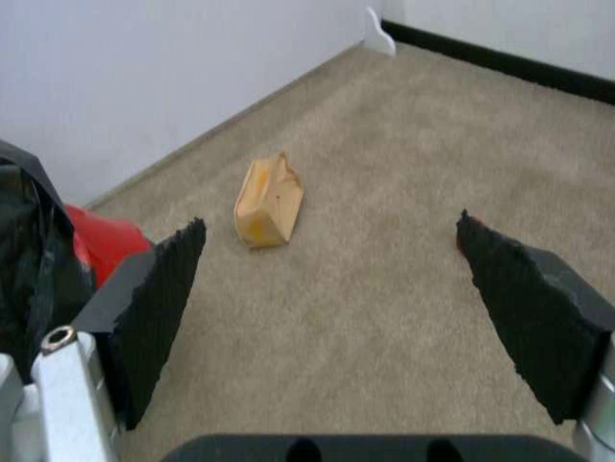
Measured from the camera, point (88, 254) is 32.5cm away.
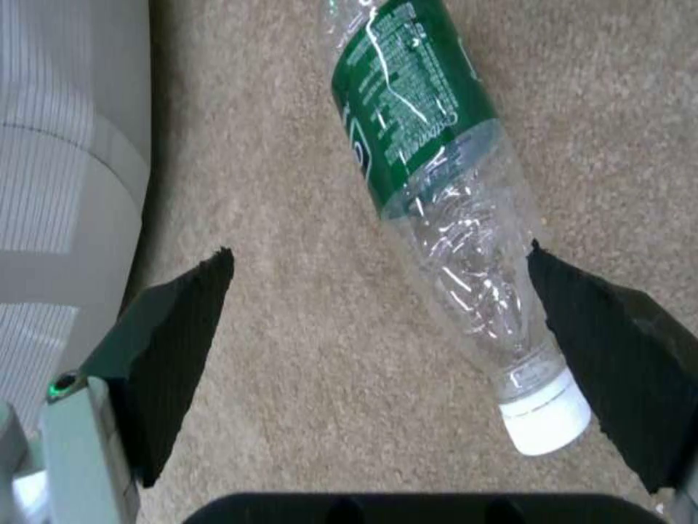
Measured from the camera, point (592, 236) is 16.1cm away.
